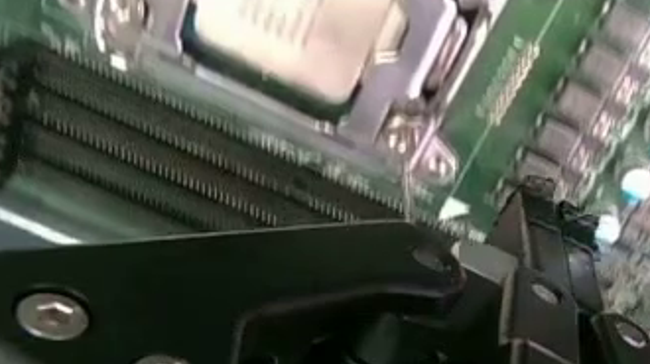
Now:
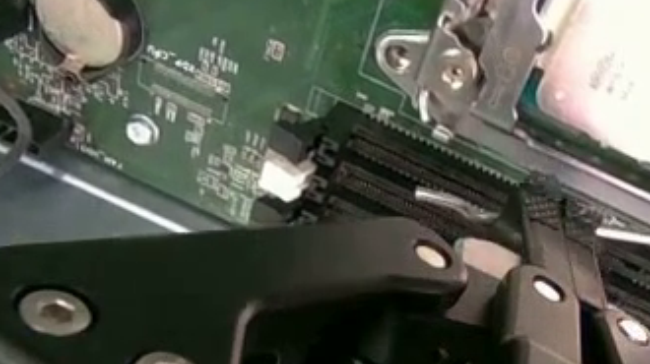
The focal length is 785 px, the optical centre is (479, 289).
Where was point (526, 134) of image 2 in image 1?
[192, 64]
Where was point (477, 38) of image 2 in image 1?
out of view
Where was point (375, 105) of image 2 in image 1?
[60, 40]
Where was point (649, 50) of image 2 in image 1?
out of view
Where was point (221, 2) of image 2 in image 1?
out of view
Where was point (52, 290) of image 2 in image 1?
on the gripper
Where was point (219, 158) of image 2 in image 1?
out of view
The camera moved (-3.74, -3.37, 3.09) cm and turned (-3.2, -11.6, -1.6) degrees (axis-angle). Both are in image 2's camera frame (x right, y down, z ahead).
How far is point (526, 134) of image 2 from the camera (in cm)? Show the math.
Same point in image 1: (192, 64)
Lens distortion: small
With the camera's turn undone = (192, 64) rotated by (3.2, 11.6, 1.6) degrees = (365, 23)
Shift in x = 365 - 526 = -161 px
Pixels from centre = 365 - 479 = -114 px
Depth = (focal length * move right - pixels from centre * move ahead) / shift = (785 * (-3.74) - (-114) * 3.09) / (-161) = (-2935.9 - (-352.26)) / (-161) = -2583.64 / (-161) = 16.0 cm
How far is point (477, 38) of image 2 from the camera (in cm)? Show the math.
Same point in image 1: out of view, so can't triangulate
Depth by eye ≈ 15.1 cm
